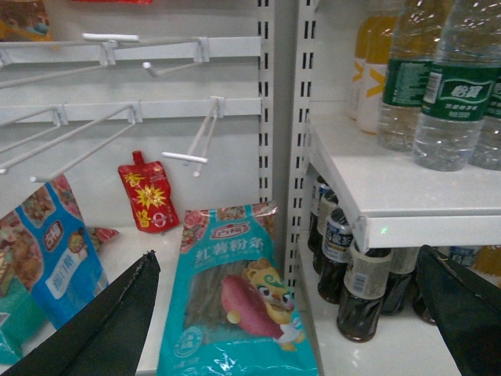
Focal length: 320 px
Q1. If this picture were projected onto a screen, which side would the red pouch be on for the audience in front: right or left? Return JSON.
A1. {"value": "left"}

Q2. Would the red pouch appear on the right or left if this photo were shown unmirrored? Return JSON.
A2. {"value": "left"}

